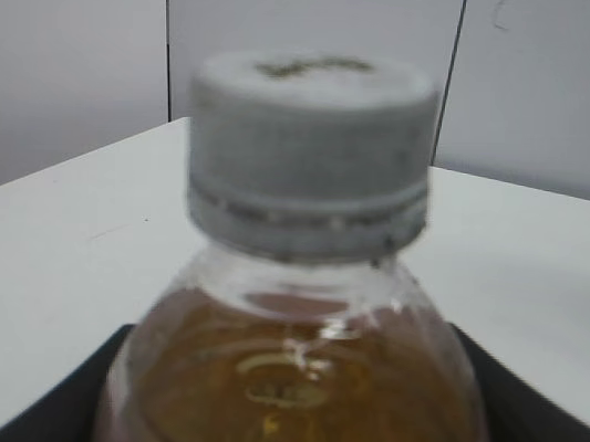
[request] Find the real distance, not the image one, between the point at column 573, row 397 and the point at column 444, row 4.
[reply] 41.8 cm.
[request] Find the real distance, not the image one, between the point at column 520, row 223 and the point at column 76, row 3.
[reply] 52.2 cm.
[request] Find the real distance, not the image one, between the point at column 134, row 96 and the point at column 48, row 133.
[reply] 12.8 cm.
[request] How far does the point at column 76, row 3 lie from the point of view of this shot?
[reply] 60.2 cm.
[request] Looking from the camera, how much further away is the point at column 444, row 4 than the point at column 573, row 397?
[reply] 26.4 cm.
